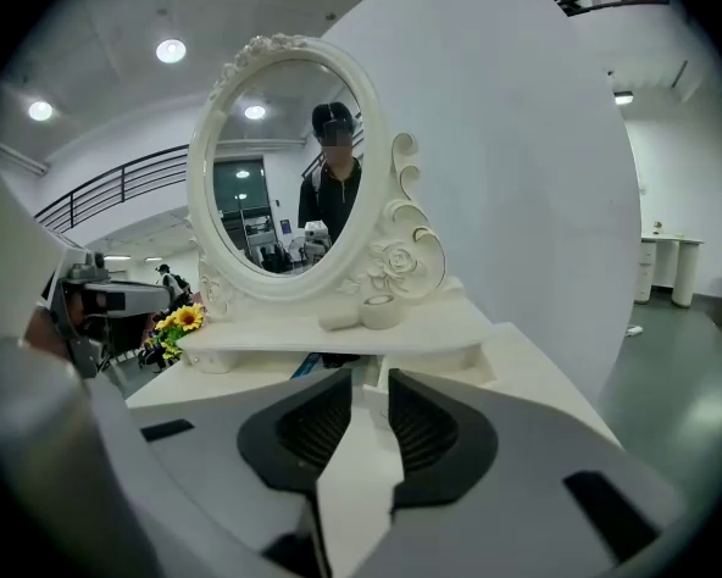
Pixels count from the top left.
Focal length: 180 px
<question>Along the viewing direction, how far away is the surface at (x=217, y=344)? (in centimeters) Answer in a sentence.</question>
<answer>The range from the camera to the surface at (x=217, y=344) is 35.6 centimeters.</answer>
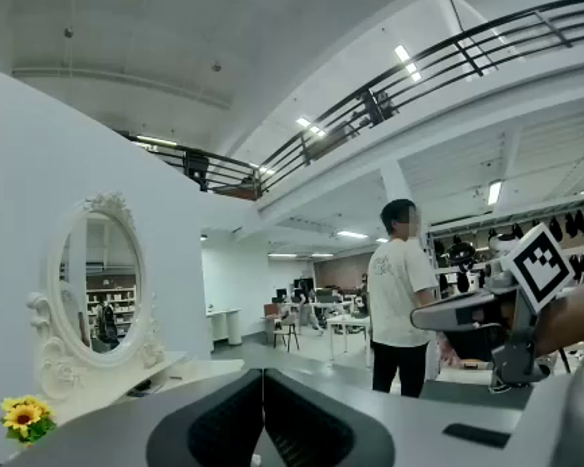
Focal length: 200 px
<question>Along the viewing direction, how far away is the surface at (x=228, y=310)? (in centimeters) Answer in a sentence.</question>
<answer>The range from the camera to the surface at (x=228, y=310) is 402.7 centimeters.</answer>
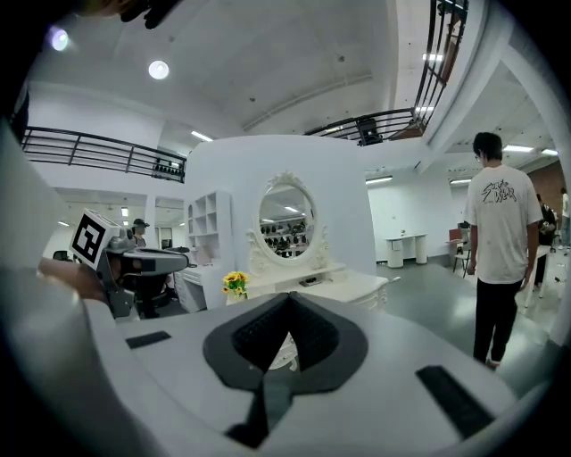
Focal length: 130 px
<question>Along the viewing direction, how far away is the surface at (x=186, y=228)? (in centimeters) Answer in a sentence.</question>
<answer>The range from the camera to the surface at (x=186, y=228) is 230.3 centimeters.</answer>
